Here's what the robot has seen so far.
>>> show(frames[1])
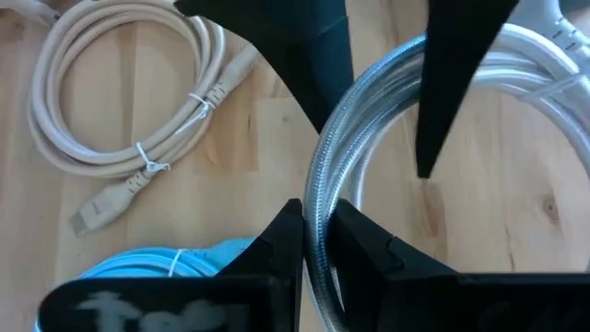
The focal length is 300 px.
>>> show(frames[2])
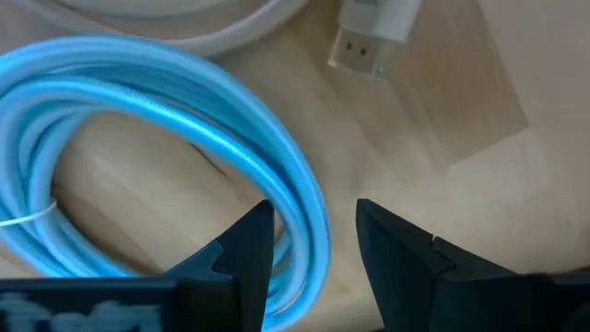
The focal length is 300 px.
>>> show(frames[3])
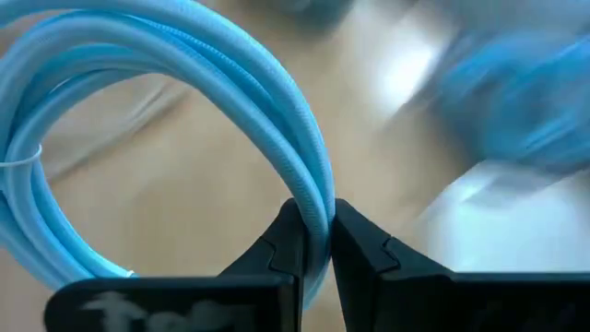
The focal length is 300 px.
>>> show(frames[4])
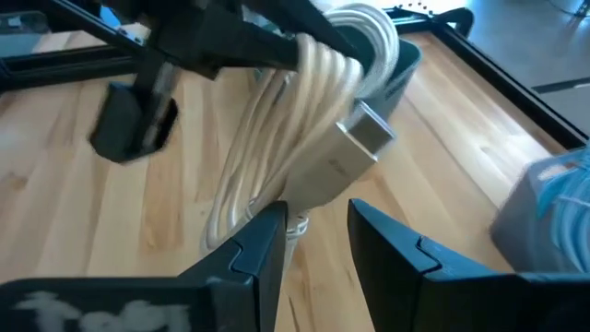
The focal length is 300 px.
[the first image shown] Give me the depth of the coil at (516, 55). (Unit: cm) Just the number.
10.2
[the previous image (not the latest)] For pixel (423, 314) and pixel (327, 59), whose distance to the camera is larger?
pixel (327, 59)
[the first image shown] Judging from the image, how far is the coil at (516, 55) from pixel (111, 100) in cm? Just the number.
23.5
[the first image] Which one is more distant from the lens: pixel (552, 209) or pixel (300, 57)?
pixel (552, 209)
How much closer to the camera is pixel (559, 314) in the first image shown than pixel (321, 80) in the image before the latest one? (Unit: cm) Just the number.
37.1
